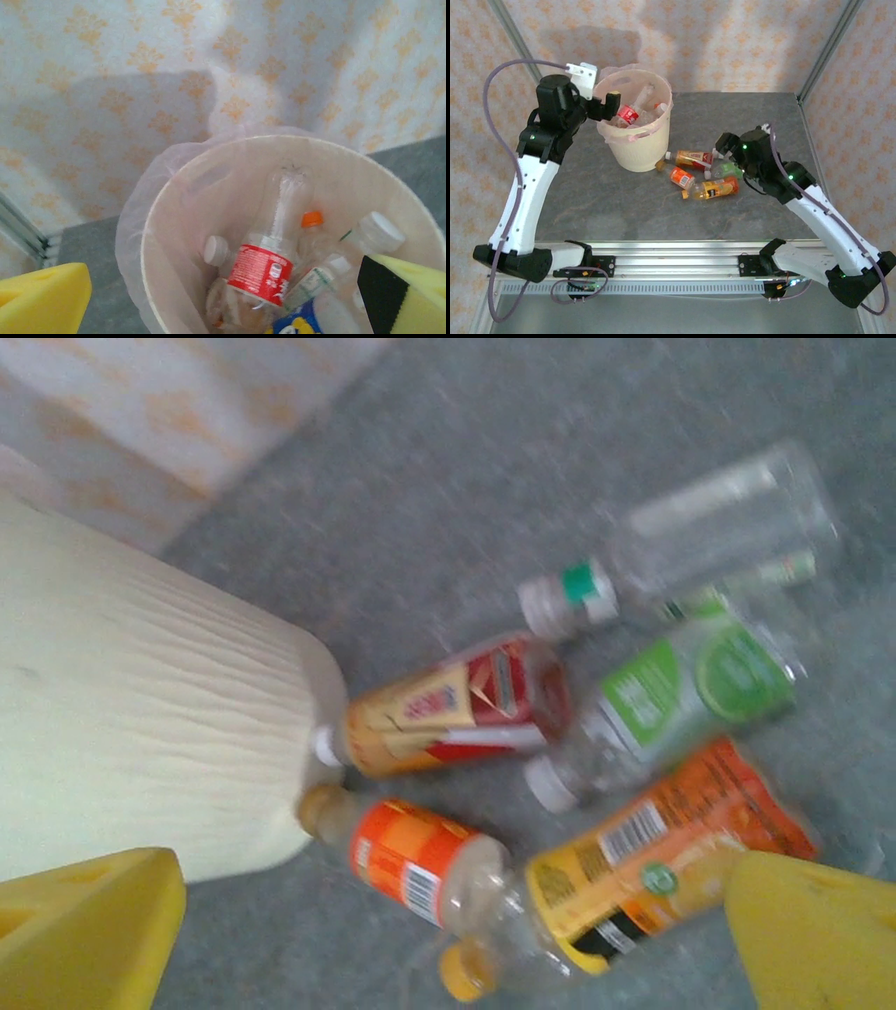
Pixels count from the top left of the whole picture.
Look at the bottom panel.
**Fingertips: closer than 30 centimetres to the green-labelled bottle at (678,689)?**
Yes

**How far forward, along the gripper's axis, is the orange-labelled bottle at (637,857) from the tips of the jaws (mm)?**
122 millimetres

